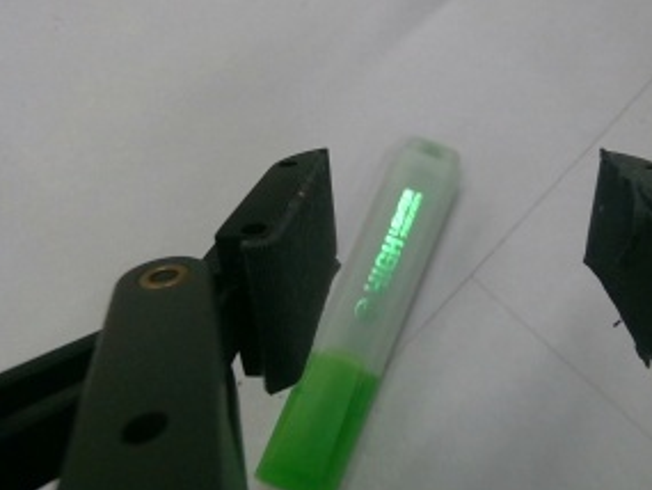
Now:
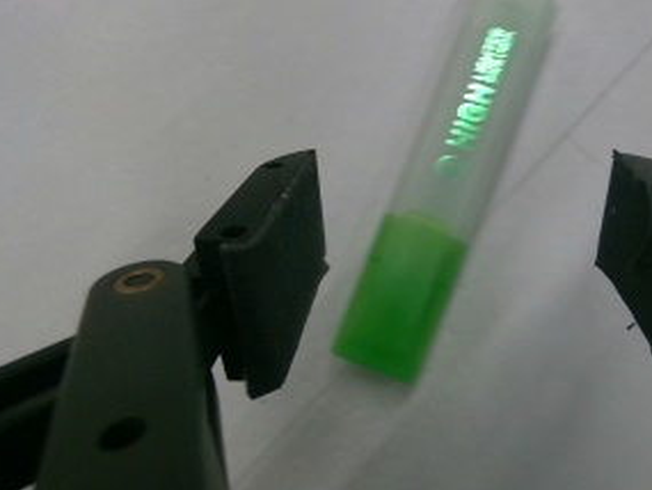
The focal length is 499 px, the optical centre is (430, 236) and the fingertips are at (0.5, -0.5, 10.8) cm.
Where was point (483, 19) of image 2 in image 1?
[399, 182]
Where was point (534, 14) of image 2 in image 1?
[440, 179]
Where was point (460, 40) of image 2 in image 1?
[379, 198]
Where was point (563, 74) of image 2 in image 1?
[469, 223]
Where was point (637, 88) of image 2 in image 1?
[531, 235]
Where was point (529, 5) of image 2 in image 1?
[436, 172]
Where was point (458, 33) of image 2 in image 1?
[378, 191]
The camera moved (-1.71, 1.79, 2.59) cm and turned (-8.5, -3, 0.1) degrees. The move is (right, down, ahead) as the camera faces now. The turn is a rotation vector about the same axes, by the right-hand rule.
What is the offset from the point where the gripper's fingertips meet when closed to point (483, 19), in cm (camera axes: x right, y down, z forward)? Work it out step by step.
Same point in image 1: (399, 182)
Lens distortion: small
Corrected for the turn = (399, 182) rotated by (8.5, 3, -0.1) degrees = (425, 106)
Parallax in y = 106 - 19 = 87 px
Pixels from centre = 106 - 236 = -130 px
Depth = (focal length * move down - pixels from centre * move ahead) / parallax = (499 * 1.79 - (-130) * 2.59) / 87 = (893.21 - (-336.7)) / 87 = 1229.91 / 87 = 14.1 cm
Right of the camera = (x - centre x) * depth / focal length = (483 - 430) * 14.1 / 499 = 1.5 cm
Down from the camera = (y - centre y) * depth / focal length = (19 - 236) * 14.1 / 499 = -6.1 cm
From the fingertips = (right, down, depth) - fingertips = (1.5, -6.1, 14.1) - (0.5, -0.5, 10.8) = (1.0, -5.6, 3.3) cm
If I closed now, would that point be between the fingertips? no
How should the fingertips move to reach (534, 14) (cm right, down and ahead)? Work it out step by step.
Same point in image 1: (440, 179)
Lens distortion: small
Corrected for the turn = (440, 179) rotated by (8.5, 3, -0.1) degrees = (467, 102)
Parallax in y = 102 - 14 = 88 px
Pixels from centre = 102 - 236 = -134 px
Depth = (focal length * move down - pixels from centre * move ahead) / parallax = (499 * 1.79 - (-134) * 2.59) / 88 = (893.21 - (-347.06)) / 88 = 1240.27 / 88 = 14.1 cm
Right of the camera = (x - centre x) * depth / focal length = (534 - 430) * 14.1 / 499 = 2.9 cm
Down from the camera = (y - centre y) * depth / focal length = (14 - 236) * 14.1 / 499 = -6.3 cm
From the fingertips = (right, down, depth) - fingertips = (2.9, -6.3, 14.1) - (0.5, -0.5, 10.8) = (2.4, -5.8, 3.3) cm
If I closed now, would that point be between the fingertips? no
